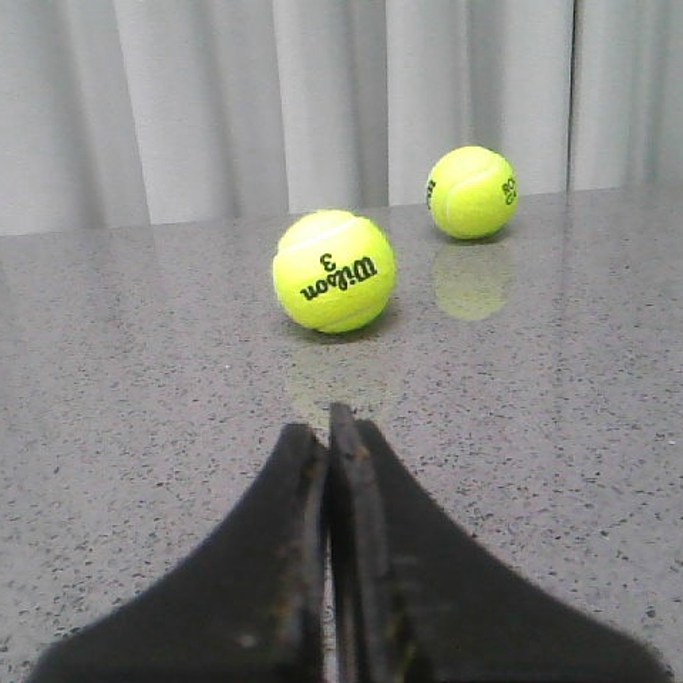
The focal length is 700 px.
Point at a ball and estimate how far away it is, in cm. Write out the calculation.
Location: (332, 271)
Edges: (272, 271), (396, 271)
Size in the image = 396 - 272 = 124 px
Real size ~ 6.9 cm
Depth = focal length * real size / size in the image = 700 * 6.9 / 124 = 39.0 cm
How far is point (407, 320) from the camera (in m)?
0.411
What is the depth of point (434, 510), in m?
0.089
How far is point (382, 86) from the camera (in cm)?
63.0
